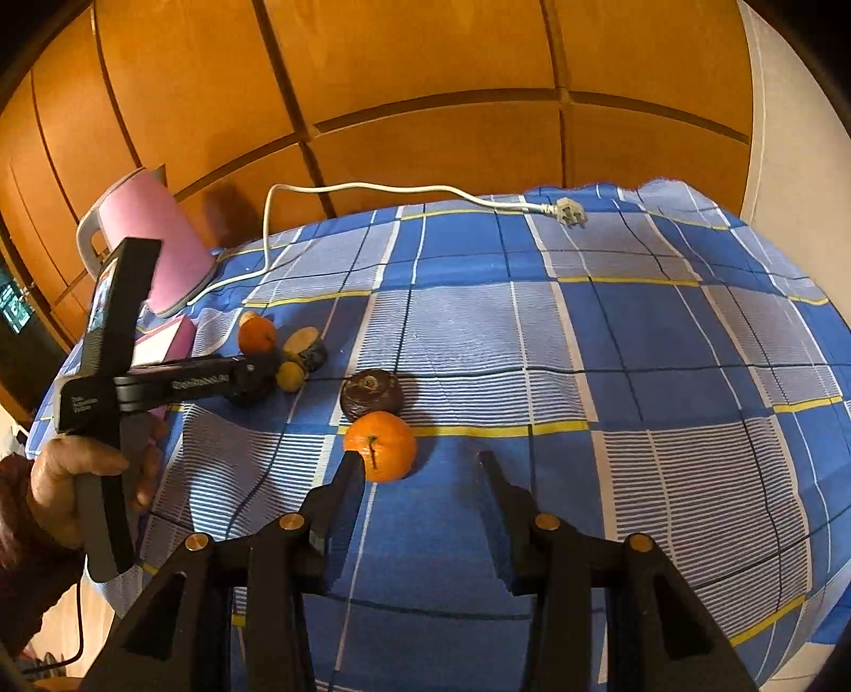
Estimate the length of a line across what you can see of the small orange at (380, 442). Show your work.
Actual span ≈ 3.9 cm
Edges: (361, 417), (404, 475)
Span in pixels = √((404 - 361)² + (475 - 417)²) = 72 px
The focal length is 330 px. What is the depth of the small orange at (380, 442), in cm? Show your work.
Depth = focal length × actual span / span in pixels = 330 × 3.9 / 72 = 17.9 cm
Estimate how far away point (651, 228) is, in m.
0.306
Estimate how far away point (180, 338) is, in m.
0.306
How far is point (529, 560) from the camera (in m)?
0.065
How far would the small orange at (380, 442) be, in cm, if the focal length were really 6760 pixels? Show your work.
Depth = focal length × actual span / span in pixels = 6760 × 3.9 / 72 = 366.2 cm
